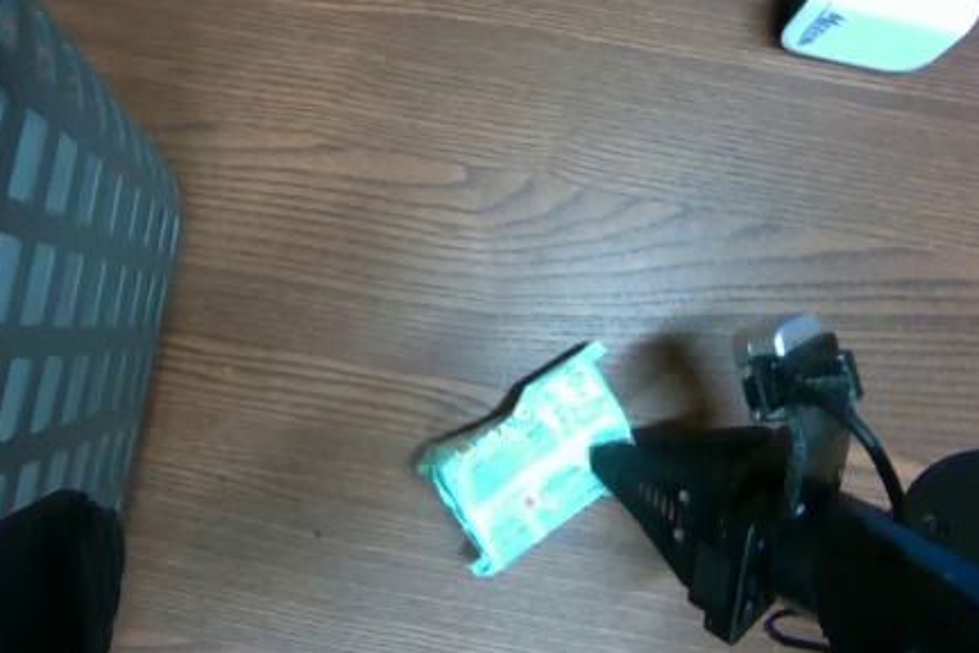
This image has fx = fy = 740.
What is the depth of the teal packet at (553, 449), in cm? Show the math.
Physical size ≈ 10.3 cm
Endpoints: (457, 514), (619, 406)
Apparent size = √((619 − 457)² + (514 − 406)²) = 195 px
Distance from the camera = focal length × physical size ÷ apparent size = 740 × 10.3 ÷ 195 = 39.1 cm
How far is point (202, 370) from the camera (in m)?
0.410
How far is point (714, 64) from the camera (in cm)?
43.9
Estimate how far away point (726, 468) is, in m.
0.324
